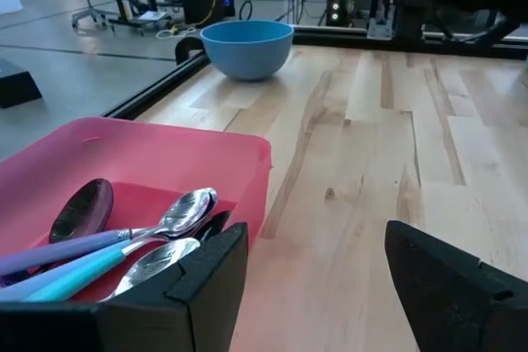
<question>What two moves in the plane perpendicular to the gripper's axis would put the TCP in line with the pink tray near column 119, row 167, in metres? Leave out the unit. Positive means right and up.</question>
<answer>-0.174, -0.038</answer>
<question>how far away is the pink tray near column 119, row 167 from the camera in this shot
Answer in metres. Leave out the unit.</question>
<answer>0.304</answer>
